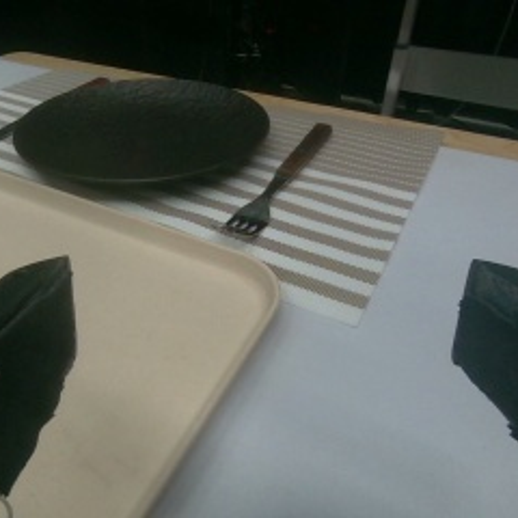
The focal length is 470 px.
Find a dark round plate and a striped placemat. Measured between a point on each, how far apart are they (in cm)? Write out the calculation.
Dark round plate: at (145, 130), depth ≈ 41.0 cm
Striped placemat: at (324, 244), depth ≈ 29.3 cm
Difference in the image plane ≈ 16.6 cm
Depth difference = 41.0 - 29.3 = 11.7 cm
Distance = sqrt(difference in the image plane^2 + depth difference^2) = sqrt(16.6^2 + 11.7^2) = 20.3 cm
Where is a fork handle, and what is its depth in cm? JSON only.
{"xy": [303, 156], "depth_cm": 37.1}
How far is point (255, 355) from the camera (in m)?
0.23
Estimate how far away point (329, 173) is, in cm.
36.6
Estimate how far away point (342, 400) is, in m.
0.20
